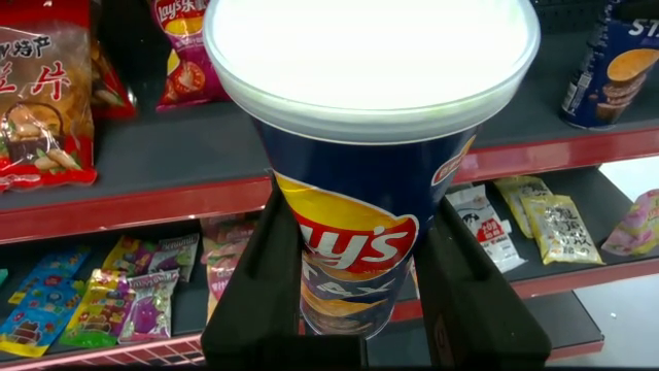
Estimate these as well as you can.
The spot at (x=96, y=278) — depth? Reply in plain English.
Its depth is about 73.8 centimeters.

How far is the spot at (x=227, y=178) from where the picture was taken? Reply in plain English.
The camera is 38.3 centimeters from the spot at (x=227, y=178).

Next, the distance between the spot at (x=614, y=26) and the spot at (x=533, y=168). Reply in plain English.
The distance is about 17.1 centimeters.

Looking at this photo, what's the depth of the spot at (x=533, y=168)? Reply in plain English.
The spot at (x=533, y=168) sits about 42.0 centimeters away.

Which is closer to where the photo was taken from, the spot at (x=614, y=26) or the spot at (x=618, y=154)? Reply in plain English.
the spot at (x=614, y=26)

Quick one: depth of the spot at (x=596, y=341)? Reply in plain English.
Looks like 103.8 centimeters.

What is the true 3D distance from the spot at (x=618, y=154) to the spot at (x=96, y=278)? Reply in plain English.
That's roughly 97.4 centimeters.

